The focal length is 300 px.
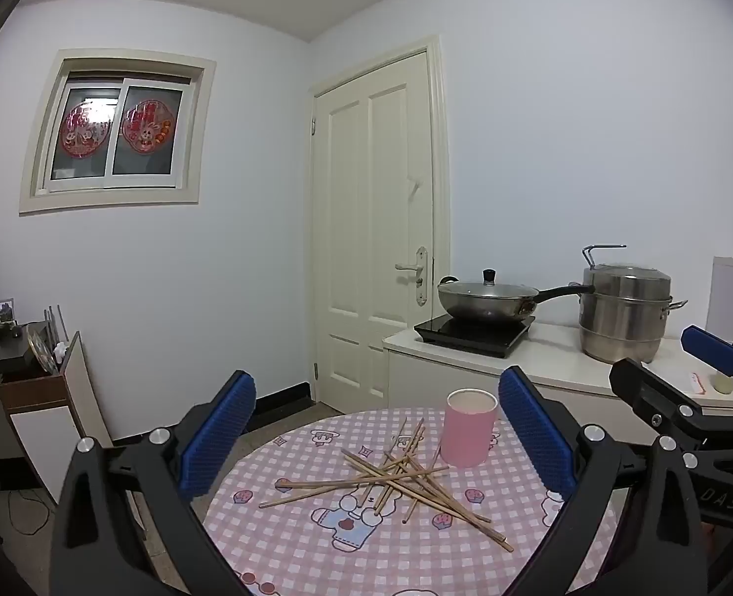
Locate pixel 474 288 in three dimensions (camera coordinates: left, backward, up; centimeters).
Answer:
(-33.2, -90.0, 2.9)

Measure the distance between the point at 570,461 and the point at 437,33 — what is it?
165.6 centimetres

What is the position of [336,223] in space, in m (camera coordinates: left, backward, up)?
(0.165, -1.640, 0.408)

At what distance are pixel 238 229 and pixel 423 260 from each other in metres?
1.00

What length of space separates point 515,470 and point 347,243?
1.38m

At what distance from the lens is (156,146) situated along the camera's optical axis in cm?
118.9

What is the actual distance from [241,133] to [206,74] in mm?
452

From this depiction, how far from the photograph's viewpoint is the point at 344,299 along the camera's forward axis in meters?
1.68

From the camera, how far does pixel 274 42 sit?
1.42m

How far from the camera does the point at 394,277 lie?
4.674 ft

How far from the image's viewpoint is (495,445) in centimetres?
46.0

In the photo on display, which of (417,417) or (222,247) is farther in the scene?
(222,247)

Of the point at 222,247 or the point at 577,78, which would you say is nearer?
the point at 577,78

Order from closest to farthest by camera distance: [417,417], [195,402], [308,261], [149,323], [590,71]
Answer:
[417,417] < [590,71] < [149,323] < [195,402] < [308,261]

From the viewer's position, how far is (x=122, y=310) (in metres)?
1.12

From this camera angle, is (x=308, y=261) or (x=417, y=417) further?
(x=308, y=261)

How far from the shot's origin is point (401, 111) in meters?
1.25

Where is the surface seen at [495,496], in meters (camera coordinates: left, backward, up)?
(-0.179, -0.338, -0.285)

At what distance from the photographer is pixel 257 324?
1.70 meters

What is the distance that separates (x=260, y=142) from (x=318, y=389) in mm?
1599

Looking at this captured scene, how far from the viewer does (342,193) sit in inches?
62.35

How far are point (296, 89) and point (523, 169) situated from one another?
5.051 ft

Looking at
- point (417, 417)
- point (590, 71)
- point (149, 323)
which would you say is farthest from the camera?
point (149, 323)
